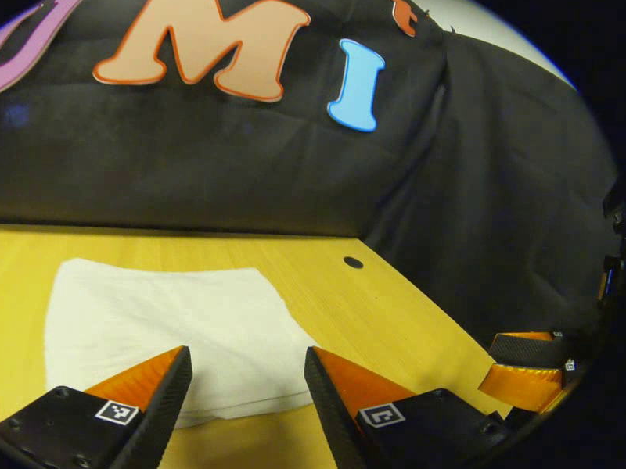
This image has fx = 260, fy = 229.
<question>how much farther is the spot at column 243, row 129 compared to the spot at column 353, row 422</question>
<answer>0.281 m</answer>
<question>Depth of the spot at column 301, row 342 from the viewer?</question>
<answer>0.282 m</answer>
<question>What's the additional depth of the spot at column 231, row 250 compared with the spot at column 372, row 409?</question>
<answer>0.353 m</answer>
